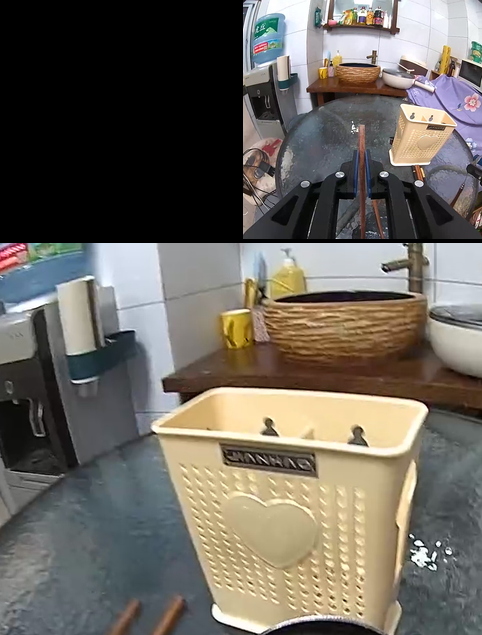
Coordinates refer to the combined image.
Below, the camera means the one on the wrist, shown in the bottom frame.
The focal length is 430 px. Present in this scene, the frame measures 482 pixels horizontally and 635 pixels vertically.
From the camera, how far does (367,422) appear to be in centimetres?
24.9

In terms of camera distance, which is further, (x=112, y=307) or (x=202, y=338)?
(x=202, y=338)

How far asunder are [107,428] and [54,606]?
0.811 metres

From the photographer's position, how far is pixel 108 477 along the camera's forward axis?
573 mm

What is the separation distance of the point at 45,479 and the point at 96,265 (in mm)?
579

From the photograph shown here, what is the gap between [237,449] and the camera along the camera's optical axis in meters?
0.221

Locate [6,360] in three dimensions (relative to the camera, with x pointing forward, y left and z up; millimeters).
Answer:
(930, 575, 216)

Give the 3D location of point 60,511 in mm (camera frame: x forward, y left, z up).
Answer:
(515, 236, -80)

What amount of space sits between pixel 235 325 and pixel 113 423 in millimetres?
433

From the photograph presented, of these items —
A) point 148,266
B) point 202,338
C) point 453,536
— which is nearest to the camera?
point 453,536

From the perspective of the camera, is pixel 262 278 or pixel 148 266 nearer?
pixel 148 266

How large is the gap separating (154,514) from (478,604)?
1.123 ft

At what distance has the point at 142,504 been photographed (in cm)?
48.9

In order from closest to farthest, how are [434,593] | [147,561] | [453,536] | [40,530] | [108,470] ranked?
[434,593], [453,536], [147,561], [40,530], [108,470]

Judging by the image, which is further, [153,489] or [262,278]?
[262,278]

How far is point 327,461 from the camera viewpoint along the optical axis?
0.196 metres

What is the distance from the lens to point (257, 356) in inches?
43.03

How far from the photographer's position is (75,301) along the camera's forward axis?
868mm

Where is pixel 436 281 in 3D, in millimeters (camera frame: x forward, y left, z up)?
(1077, -521, 477)

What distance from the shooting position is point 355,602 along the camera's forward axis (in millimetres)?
229

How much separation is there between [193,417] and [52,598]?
0.235 meters

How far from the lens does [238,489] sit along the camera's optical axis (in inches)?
9.12

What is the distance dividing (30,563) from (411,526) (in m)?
0.401
